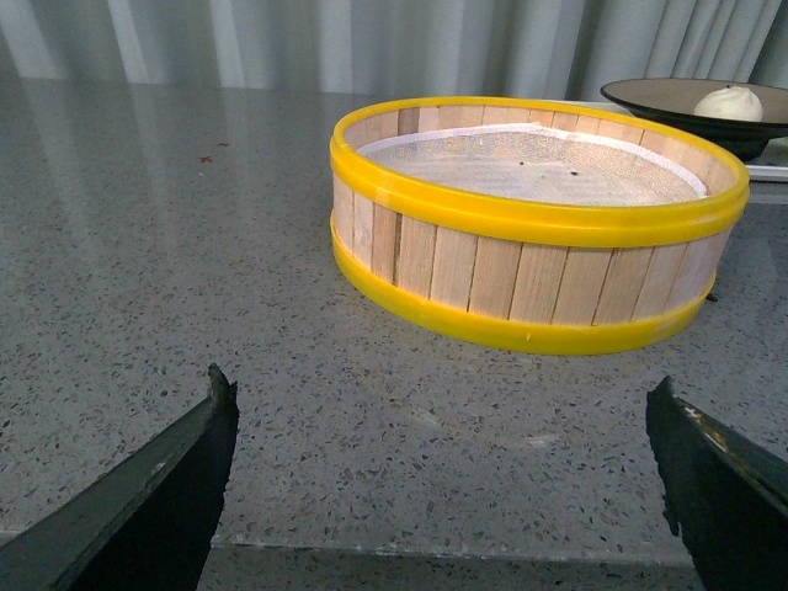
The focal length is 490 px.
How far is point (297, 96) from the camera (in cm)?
69.8
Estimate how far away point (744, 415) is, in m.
0.189
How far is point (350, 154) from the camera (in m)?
0.228
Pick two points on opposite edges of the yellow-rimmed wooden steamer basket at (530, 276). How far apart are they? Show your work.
Actual size ≈ 18.2 cm
Edges: (334, 198), (721, 251)
Apparent size = sqrt((721 - 334)^2 + (251 - 198)^2) = 391 px
